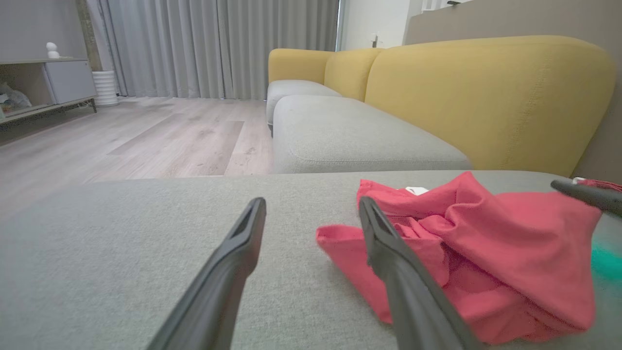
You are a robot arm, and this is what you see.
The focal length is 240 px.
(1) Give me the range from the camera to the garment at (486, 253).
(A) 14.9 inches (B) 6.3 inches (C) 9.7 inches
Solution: B
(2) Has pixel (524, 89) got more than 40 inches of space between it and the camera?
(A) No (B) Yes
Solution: A
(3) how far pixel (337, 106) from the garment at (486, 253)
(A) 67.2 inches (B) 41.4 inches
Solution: B
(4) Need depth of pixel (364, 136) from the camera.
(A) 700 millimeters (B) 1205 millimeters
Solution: A
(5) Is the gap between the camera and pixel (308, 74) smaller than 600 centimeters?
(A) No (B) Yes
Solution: B
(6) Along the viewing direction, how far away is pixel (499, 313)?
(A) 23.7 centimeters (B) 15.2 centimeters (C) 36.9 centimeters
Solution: B
